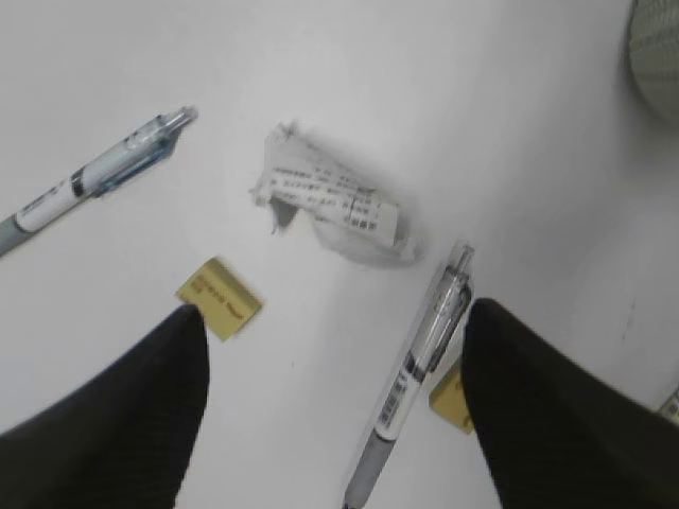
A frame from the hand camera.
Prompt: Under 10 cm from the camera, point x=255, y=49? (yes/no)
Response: No

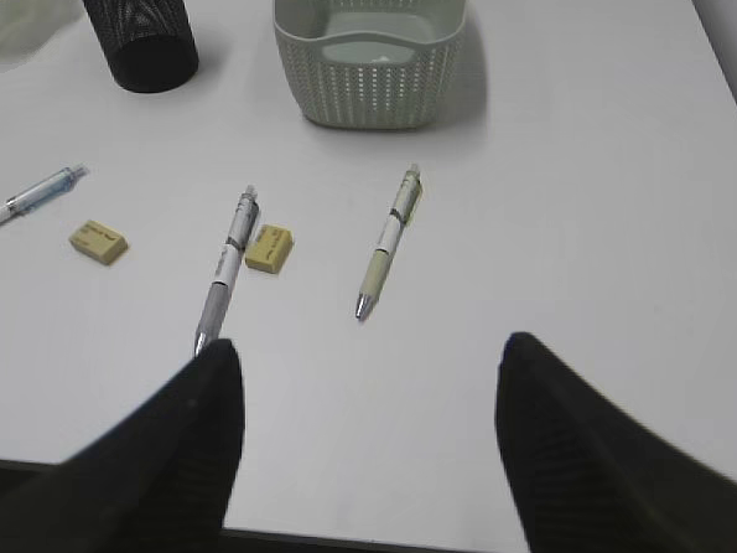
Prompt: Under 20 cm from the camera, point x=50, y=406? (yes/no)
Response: No

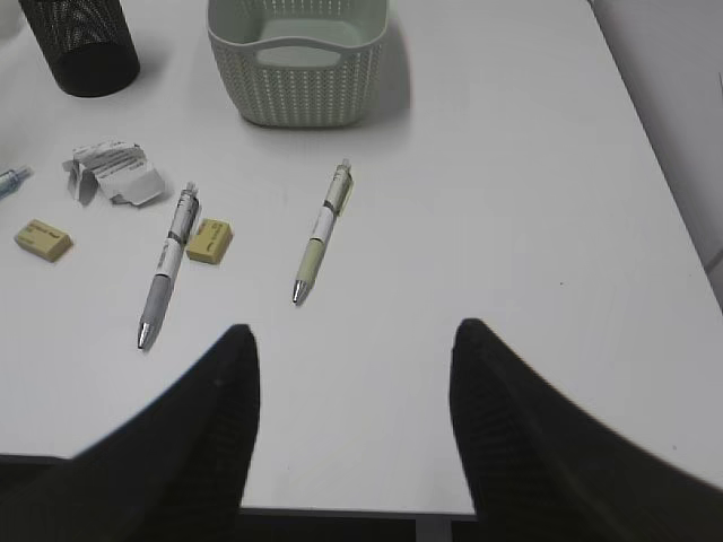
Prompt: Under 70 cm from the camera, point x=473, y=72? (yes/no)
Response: Yes

